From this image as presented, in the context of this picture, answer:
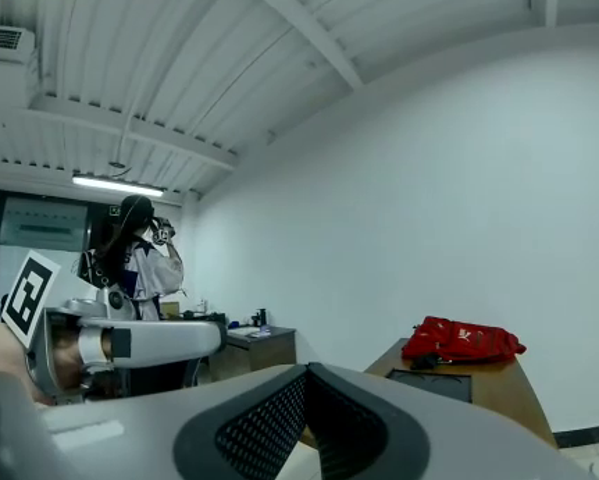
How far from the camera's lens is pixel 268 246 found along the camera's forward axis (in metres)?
1.817

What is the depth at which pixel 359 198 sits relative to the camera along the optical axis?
1293mm

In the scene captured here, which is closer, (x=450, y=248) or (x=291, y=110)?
(x=450, y=248)

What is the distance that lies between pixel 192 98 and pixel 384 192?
1698 mm

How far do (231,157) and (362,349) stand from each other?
2.300 m

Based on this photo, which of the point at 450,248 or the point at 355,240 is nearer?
the point at 450,248

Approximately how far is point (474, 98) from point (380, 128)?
59.9 cm

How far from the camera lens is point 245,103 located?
1660 millimetres

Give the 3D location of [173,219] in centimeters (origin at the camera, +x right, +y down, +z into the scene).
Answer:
(-205.5, -37.7, 318.2)

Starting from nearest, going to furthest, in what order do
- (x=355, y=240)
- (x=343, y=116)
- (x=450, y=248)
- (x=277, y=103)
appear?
1. (x=450, y=248)
2. (x=355, y=240)
3. (x=343, y=116)
4. (x=277, y=103)

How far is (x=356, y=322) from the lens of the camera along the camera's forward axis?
1196 mm

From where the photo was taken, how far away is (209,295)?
2494 millimetres

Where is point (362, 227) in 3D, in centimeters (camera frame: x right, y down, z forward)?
(38.2, -8.2, 125.8)

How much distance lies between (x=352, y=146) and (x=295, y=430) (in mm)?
1533

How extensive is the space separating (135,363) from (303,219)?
4.950 ft

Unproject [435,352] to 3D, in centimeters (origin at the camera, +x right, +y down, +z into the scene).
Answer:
(50.7, 40.8, 61.7)

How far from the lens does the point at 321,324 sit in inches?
53.60

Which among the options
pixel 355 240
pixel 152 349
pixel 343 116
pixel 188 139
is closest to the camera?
pixel 152 349

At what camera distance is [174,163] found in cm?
238.6

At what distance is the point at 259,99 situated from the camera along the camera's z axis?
5.347 ft

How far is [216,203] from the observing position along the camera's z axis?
2.613 metres

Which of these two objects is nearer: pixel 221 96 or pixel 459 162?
pixel 459 162

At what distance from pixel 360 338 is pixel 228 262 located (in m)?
1.635
